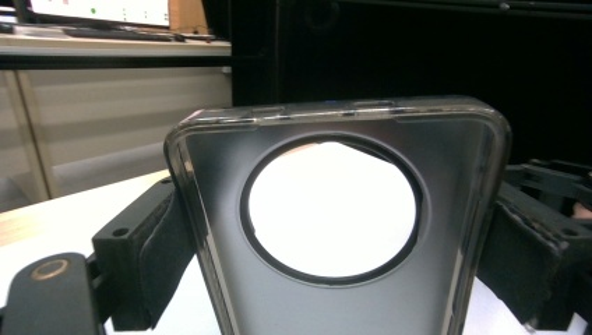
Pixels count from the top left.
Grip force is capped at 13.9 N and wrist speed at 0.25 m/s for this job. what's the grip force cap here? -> 13.9 N
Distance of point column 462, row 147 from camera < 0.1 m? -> Yes
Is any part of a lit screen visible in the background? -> Yes, part of one is visible at the top left.
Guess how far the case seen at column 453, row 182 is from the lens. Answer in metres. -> Around 0.073 m.
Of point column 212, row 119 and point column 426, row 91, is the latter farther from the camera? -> Yes
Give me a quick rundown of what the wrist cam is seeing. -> A phone case with a frosted back, clear edges and a big round opening is held upright between dark gripper fingers. Behind it there's a bright work surface and a large black panel. Part of a lit screen shows at the top left.
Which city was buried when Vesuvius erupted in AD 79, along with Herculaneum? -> Pompeii was buried in that eruption.
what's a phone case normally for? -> Protecting a phone from knocks and scratches
